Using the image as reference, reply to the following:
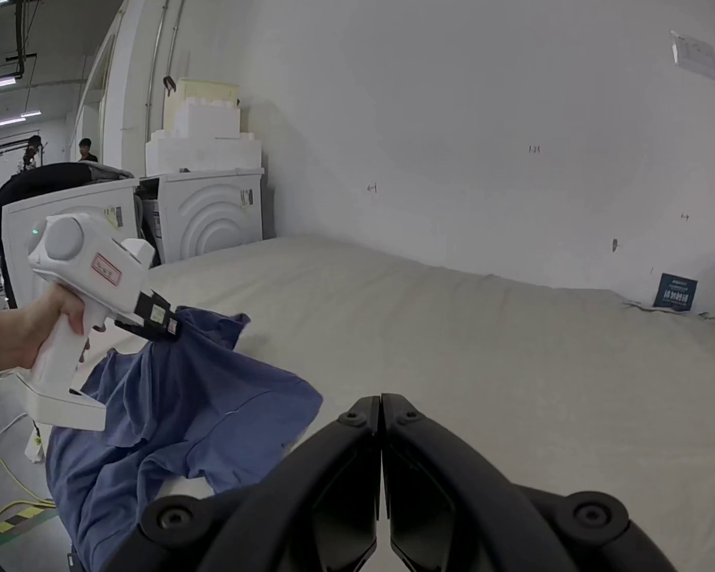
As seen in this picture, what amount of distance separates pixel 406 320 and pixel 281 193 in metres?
1.174

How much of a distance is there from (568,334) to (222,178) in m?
1.409

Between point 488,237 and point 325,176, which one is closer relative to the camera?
point 488,237

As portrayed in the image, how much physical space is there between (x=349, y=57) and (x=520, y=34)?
0.745m

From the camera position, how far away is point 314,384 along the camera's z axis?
439mm

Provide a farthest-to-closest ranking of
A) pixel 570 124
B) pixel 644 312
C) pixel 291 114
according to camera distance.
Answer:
pixel 291 114
pixel 570 124
pixel 644 312

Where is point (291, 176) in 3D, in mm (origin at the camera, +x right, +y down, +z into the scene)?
(-352, -561, 1443)

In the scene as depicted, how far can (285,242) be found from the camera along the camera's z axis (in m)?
1.265

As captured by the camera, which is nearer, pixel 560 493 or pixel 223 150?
pixel 560 493

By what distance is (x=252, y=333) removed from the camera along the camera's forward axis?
22.38 inches

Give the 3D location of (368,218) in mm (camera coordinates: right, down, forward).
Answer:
(44, -293, 1261)

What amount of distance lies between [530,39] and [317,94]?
3.205 feet

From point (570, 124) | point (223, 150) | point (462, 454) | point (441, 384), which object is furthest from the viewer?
point (223, 150)

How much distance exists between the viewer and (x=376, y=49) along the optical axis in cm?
98.4

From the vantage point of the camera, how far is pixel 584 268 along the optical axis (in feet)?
2.690

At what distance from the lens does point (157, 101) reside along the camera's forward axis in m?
1.409

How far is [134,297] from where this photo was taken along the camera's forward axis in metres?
0.254

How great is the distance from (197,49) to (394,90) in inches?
65.47

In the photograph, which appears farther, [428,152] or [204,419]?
[428,152]

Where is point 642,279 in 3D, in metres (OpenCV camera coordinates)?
(0.990, -0.008, 0.695)

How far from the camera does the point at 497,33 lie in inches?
28.10

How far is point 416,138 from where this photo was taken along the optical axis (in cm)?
103.1

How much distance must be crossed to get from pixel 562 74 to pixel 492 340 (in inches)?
36.85
